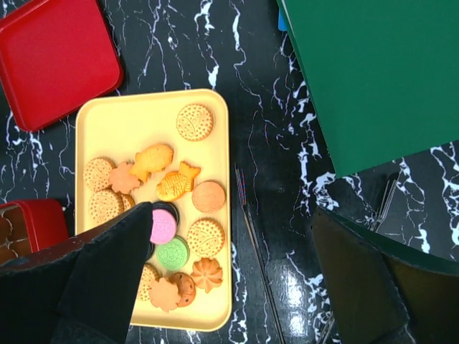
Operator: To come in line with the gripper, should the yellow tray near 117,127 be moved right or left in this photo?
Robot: right
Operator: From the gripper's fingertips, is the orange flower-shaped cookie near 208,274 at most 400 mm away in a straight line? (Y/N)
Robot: Y
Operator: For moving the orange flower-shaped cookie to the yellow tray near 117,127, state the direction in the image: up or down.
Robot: up
